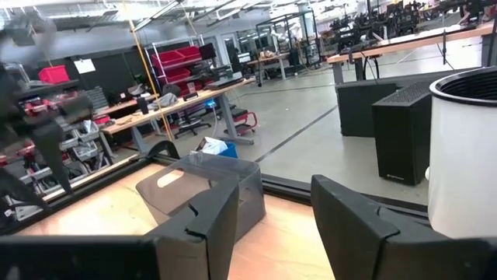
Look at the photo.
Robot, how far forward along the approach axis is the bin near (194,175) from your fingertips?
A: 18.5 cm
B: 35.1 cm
B
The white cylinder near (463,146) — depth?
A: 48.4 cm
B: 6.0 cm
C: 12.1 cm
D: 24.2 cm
C
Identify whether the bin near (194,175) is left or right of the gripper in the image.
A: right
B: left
B
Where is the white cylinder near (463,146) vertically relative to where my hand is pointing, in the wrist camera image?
Up 1.1 cm
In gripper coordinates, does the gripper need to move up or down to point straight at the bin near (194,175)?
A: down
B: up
A
